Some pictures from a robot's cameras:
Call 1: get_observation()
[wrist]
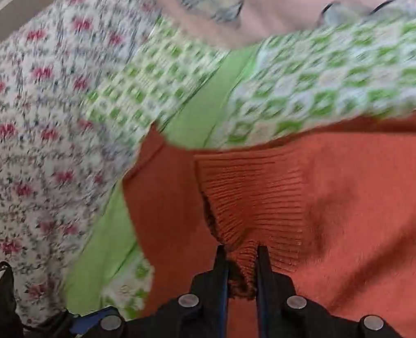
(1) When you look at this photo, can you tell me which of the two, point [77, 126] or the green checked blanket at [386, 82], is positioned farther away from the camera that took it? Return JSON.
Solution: {"result": "point [77, 126]"}
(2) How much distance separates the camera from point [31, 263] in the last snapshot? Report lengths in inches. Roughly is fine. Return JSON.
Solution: {"result_in": 16}
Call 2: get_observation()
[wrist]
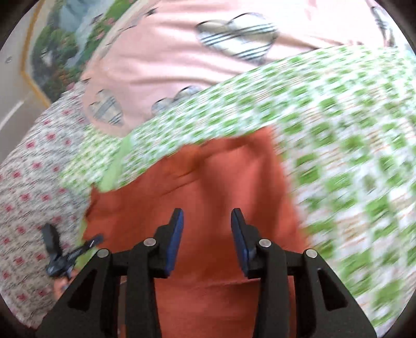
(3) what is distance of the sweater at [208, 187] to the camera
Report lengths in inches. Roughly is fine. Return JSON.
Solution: {"result_in": 10}
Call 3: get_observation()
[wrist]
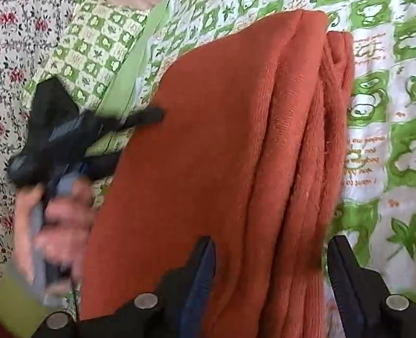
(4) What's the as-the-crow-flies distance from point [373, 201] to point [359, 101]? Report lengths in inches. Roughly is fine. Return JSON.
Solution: {"result_in": 3}
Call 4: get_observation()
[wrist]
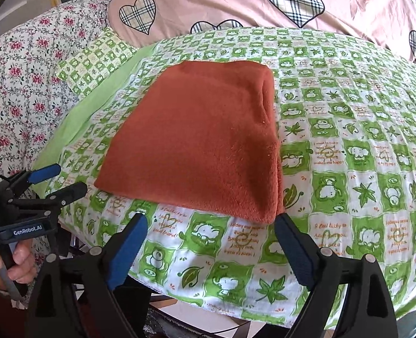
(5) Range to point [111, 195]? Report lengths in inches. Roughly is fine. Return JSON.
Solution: {"result_in": 9}
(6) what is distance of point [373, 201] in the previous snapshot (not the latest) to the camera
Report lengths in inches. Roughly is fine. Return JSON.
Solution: {"result_in": 6}
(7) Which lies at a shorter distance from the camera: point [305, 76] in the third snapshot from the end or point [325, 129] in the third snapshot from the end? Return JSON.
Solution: {"result": "point [325, 129] in the third snapshot from the end"}
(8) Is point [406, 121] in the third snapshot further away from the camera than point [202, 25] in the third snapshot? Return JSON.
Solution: {"result": false}
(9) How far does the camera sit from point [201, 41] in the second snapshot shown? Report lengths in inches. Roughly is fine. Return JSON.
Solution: {"result_in": 13}
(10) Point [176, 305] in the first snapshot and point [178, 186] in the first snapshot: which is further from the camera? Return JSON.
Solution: {"result": "point [178, 186] in the first snapshot"}
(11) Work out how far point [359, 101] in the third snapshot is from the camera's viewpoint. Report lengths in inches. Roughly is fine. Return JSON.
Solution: {"result_in": 7}
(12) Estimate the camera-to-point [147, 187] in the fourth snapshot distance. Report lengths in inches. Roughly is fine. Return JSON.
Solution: {"result_in": 7}
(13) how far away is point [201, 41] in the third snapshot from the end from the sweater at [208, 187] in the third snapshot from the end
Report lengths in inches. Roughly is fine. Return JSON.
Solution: {"result_in": 15}
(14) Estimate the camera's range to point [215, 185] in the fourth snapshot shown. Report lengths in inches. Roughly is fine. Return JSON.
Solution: {"result_in": 6}
